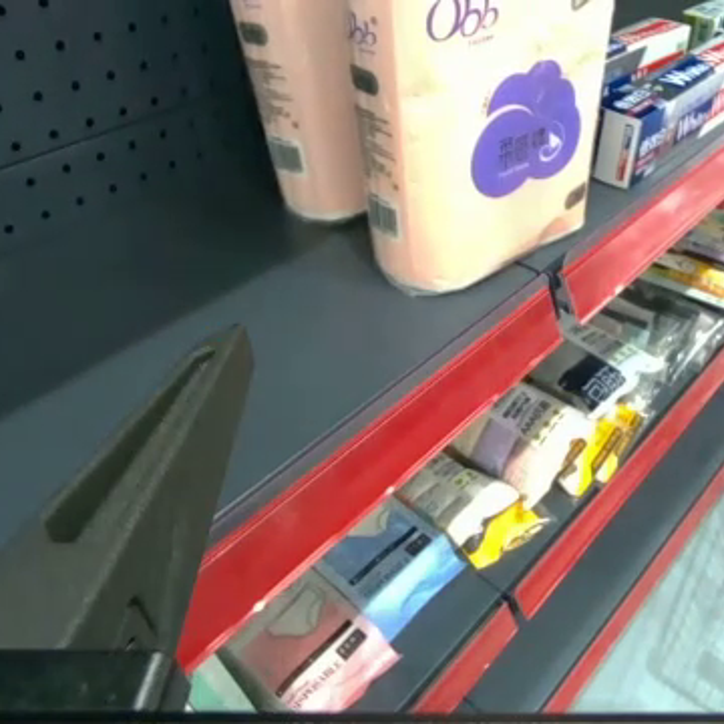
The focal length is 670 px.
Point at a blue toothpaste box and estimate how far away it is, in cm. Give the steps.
Position in the image: (389, 566)
Edges: (354, 601), (429, 526)
Apparent span = √((429 - 354)² + (601 - 526)²) = 106 px
True span ≈ 11.2 cm
Depth = focal length × true span / apparent span = 670 × 11.2 / 106 = 70.8 cm
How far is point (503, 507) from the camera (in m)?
0.77
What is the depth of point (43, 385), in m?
0.37
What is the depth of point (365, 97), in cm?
33.5
